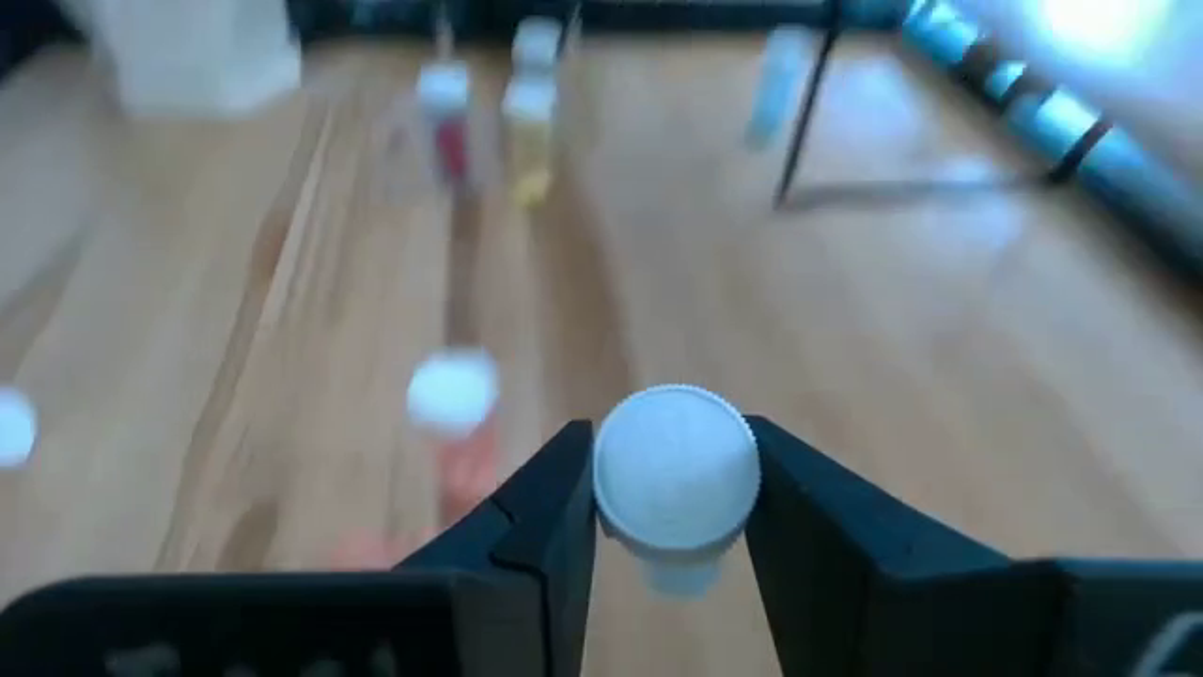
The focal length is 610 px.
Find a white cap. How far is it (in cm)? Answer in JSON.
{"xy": [673, 444], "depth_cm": 9.2}
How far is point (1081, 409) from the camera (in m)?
0.28
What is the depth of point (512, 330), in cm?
29.6
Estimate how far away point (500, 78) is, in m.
0.48
